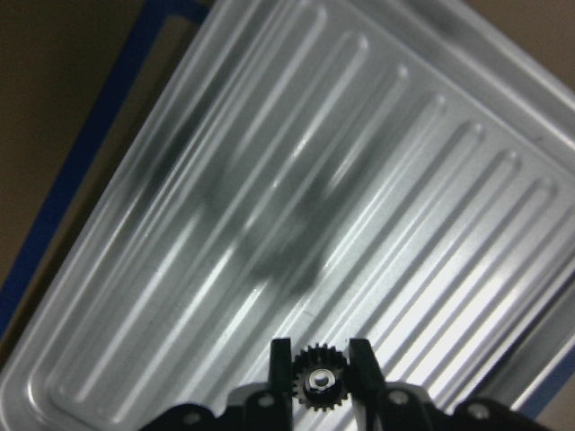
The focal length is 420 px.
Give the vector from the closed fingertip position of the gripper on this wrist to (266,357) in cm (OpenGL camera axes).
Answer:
(-2.2, -0.7, -3.0)

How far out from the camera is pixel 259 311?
0.186m

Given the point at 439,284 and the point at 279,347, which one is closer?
the point at 279,347

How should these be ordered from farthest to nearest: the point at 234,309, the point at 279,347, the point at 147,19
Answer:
the point at 234,309 > the point at 147,19 > the point at 279,347

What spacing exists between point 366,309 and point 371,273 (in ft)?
0.055

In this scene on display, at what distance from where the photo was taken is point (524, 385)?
0.621 feet

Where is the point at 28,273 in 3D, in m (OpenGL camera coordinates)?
(-0.116, -0.026, -0.185)

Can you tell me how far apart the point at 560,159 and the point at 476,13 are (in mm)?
69

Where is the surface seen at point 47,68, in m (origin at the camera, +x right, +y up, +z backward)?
(-0.098, 0.060, -0.169)

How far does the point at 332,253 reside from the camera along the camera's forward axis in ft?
0.592

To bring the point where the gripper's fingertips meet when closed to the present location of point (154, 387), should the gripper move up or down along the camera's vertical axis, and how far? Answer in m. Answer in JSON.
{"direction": "down", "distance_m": 0.022}

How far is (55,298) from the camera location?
0.185m

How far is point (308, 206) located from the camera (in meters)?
0.177

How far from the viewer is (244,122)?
17.0 centimetres

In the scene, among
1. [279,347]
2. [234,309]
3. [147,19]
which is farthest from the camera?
[234,309]

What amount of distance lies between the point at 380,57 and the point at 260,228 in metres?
0.085

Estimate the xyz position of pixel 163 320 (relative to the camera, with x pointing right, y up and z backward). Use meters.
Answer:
(-0.056, -0.047, -0.187)

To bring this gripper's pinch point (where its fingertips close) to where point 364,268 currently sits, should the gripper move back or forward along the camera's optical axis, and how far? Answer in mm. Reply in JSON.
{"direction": "forward", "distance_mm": 21}

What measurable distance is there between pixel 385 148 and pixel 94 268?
0.135m

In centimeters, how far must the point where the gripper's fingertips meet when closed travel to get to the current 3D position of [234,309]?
4.7

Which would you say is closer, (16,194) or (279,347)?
(279,347)

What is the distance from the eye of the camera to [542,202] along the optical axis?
0.176 m

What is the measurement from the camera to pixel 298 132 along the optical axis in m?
0.171

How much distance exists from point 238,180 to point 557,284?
147 mm

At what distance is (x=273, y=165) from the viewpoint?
0.174 metres

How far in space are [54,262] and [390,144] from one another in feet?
0.506

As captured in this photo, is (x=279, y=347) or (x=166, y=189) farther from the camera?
(x=166, y=189)
